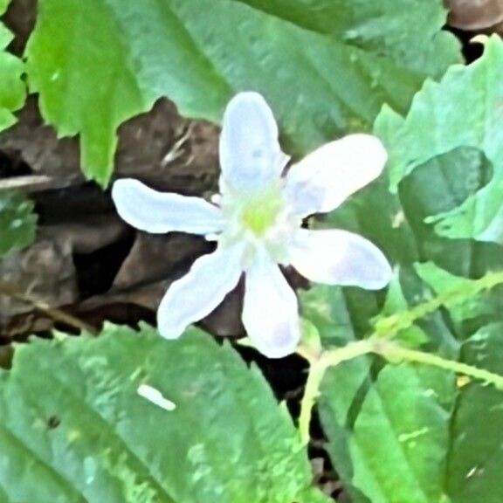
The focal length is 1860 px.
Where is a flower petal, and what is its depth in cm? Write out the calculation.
Pixel: (164, 210)
Endpoints: (112, 196), (223, 224)
Size in pixels = √((223 − 112)² + (224 − 196)²) = 114 px
True size ≈ 1.0 cm
Distance = focal length × true size / size in pixels = 1860 × 1.0 / 114 = 16.3 cm
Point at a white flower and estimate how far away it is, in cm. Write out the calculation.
Pixel: (264, 226)
Endpoints: (159, 307), (384, 150)
Size in pixels = √((384 − 159)² + (307 − 150)²) = 274 px
True size ≈ 2.5 cm
Distance = focal length × true size / size in pixels = 1860 × 2.5 / 274 = 17.0 cm
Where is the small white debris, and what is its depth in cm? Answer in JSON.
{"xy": [155, 397], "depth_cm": 17.5}
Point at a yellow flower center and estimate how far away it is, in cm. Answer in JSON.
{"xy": [262, 211], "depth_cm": 17.1}
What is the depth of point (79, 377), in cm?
17.3
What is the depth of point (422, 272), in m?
0.179
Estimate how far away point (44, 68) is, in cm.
17.7
